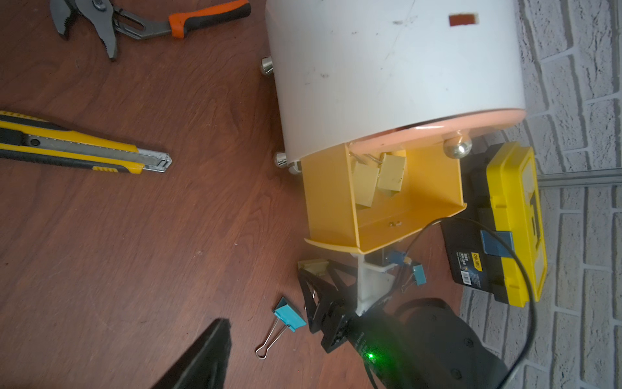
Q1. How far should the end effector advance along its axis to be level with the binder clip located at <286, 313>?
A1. 15.7 cm or so.

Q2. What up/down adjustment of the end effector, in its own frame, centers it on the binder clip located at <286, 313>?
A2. Shift 20.4 cm down.

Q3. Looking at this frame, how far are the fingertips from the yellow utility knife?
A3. Roughly 26.3 cm.

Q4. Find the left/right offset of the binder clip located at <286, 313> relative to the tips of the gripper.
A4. Close to 3.1 cm left.

